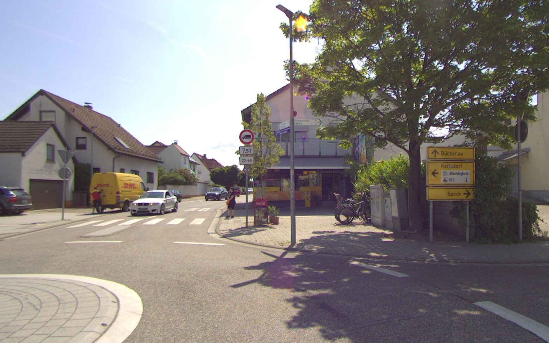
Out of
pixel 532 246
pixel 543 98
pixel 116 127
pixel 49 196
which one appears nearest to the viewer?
pixel 532 246

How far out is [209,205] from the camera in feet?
93.5

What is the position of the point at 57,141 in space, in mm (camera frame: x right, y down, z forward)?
(-16675, -2238, 28360)

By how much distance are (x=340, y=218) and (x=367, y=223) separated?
4.13ft

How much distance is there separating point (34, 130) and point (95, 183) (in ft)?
21.2

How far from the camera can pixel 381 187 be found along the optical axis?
12.6 m

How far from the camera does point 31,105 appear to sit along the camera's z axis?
109 feet

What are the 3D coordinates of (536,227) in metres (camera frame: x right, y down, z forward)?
(9.00, 1.86, 11.35)

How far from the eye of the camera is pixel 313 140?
2396cm

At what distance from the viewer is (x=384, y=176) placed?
527 inches

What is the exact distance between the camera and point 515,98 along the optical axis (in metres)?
9.38

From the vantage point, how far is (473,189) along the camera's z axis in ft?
30.1

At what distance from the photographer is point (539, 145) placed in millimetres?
22302

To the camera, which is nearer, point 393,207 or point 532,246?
point 532,246

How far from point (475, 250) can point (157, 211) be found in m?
17.8

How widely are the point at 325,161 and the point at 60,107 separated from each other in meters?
25.5

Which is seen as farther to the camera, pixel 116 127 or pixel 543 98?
pixel 116 127

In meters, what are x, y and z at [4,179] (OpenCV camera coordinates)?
(-17.57, 0.49, 24.26)

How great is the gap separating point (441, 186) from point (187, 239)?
8268mm

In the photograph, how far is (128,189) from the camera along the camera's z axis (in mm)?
25692

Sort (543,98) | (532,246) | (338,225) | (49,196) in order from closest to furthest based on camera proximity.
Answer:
(532,246)
(338,225)
(543,98)
(49,196)

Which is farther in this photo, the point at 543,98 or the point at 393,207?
the point at 543,98

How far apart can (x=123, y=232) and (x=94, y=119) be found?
29.8m
